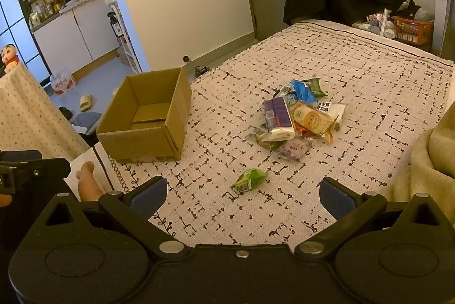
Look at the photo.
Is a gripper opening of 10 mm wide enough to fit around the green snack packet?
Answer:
nope
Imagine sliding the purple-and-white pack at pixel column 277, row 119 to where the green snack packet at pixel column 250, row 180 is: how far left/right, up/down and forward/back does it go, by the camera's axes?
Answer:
left 47 mm, down 90 mm, back 56 mm
